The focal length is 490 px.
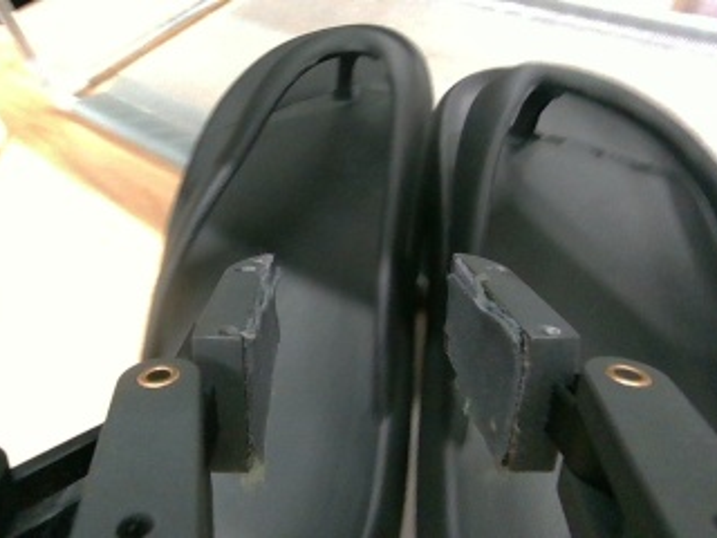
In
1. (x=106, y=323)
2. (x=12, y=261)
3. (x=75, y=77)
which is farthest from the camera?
(x=75, y=77)

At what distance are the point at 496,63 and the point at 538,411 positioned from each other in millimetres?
288

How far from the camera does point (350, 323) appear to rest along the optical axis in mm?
168

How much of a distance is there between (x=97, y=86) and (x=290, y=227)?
22.5cm

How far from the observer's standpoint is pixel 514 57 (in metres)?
0.316

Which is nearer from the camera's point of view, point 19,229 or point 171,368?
point 171,368

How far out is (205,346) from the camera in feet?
0.229

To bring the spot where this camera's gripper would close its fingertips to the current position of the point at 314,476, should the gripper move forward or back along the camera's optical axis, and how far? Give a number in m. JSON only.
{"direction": "forward", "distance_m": 0.031}

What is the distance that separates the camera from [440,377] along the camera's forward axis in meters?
0.133

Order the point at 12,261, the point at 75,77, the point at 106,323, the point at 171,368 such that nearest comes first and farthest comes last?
the point at 171,368 → the point at 106,323 → the point at 12,261 → the point at 75,77

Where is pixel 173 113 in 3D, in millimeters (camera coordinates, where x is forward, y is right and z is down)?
(296, -116, -97)

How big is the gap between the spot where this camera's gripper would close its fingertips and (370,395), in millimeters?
52

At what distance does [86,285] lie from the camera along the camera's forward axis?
225mm

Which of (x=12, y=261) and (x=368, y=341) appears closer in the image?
(x=368, y=341)

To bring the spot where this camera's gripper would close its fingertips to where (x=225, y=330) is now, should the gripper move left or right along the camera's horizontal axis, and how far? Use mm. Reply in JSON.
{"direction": "left", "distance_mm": 21}

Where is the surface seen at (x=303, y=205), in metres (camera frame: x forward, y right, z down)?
(0.201, -0.023, -0.026)

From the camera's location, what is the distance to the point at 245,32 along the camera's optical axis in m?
0.353

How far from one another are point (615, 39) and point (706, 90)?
0.223ft

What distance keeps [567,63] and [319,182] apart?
19.8 cm

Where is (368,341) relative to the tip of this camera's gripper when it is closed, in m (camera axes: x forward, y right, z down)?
(0.050, 0.002, 0.018)

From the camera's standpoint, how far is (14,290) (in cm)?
22.6

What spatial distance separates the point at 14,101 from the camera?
32.3 centimetres

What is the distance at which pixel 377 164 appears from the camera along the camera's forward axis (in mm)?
206

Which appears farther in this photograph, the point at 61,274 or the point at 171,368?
the point at 61,274

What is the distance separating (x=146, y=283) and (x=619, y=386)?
0.208 meters

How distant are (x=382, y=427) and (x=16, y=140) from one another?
0.302m

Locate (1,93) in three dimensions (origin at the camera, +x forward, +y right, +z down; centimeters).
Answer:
(33.1, -25.8, -12.7)
